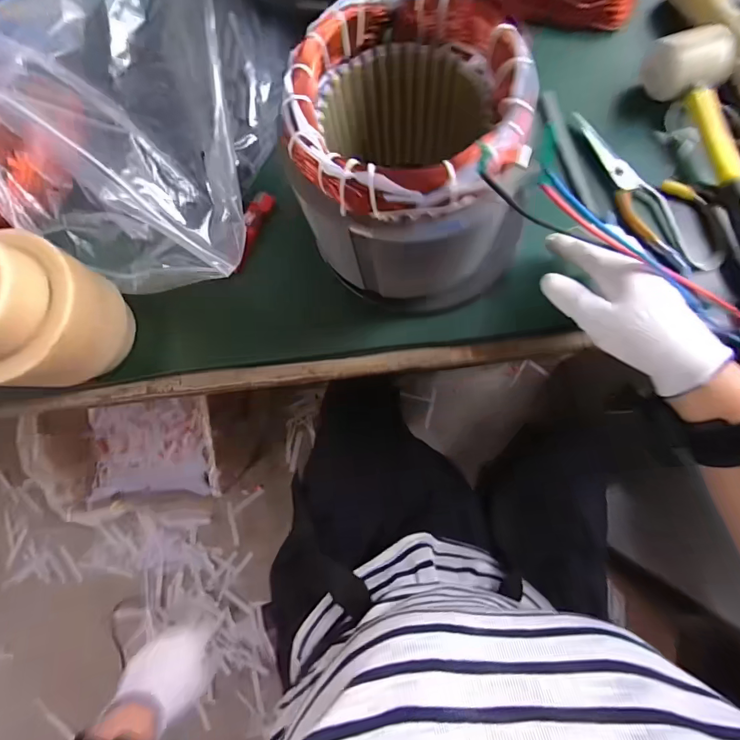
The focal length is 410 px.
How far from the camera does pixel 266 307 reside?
19.03 inches

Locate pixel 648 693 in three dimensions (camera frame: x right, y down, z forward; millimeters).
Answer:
(142, 163, 203)

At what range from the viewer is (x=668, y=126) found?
1.234ft

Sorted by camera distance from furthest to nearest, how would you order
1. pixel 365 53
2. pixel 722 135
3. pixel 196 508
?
pixel 196 508 → pixel 722 135 → pixel 365 53

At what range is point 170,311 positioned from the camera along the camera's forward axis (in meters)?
0.425

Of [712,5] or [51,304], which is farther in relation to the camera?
[712,5]

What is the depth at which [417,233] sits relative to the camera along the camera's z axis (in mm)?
232

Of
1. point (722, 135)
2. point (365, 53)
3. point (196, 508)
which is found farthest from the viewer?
point (196, 508)

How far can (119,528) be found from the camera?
1209 millimetres

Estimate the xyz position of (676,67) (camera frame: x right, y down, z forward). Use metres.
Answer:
(0.276, -0.272, 0.338)

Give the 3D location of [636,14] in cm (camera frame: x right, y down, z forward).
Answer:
(28.4, -37.9, 40.0)

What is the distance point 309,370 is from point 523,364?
91.1 cm

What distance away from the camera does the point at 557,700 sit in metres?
0.205

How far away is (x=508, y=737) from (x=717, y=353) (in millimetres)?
243

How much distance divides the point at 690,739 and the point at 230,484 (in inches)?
35.85

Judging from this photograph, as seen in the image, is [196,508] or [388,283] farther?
[196,508]

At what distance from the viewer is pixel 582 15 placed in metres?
0.393

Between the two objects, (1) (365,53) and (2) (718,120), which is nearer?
(1) (365,53)

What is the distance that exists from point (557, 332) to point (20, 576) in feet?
5.186

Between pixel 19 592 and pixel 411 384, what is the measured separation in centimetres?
126.2

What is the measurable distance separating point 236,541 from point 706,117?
1279mm

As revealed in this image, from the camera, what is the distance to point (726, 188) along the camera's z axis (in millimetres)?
343

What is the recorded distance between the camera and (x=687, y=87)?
347 millimetres
